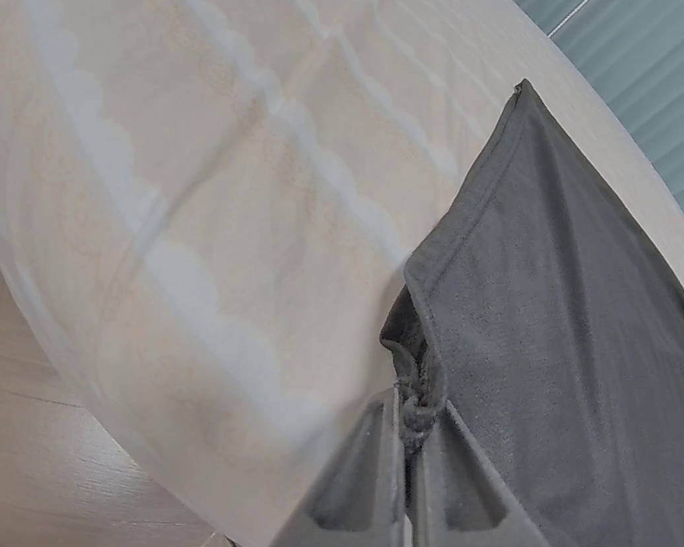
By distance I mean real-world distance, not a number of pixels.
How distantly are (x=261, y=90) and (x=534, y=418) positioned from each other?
0.627 ft

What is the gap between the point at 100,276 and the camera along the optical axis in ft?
0.317

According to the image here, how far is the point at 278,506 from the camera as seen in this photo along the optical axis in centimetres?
9.7

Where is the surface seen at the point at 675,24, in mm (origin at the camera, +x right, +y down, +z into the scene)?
(1346, -1003, 744)

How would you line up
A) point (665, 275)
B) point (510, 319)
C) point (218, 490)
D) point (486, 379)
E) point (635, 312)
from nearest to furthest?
point (218, 490) → point (486, 379) → point (510, 319) → point (635, 312) → point (665, 275)

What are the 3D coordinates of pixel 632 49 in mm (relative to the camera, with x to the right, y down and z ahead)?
(1221, -937, 925)

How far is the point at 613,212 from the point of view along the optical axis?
300 mm

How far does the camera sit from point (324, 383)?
110 mm

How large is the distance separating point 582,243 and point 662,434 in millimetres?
166

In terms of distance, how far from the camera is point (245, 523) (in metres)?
0.092

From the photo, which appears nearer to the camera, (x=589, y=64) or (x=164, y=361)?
(x=164, y=361)

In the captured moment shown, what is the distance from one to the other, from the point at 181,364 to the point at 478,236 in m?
0.144

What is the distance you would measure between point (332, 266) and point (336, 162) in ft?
0.163

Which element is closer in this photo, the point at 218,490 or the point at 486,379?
the point at 218,490

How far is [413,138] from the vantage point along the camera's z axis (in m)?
0.181

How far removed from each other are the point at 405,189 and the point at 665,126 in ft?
5.663

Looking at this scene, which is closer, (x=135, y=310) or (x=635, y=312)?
(x=135, y=310)

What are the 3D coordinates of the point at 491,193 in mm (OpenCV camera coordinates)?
(90, -48, 189)

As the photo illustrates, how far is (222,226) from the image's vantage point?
111 mm

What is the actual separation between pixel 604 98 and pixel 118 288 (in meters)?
1.780

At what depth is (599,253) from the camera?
0.236 meters

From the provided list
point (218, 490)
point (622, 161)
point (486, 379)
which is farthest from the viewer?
point (622, 161)

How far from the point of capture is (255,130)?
5.12 inches
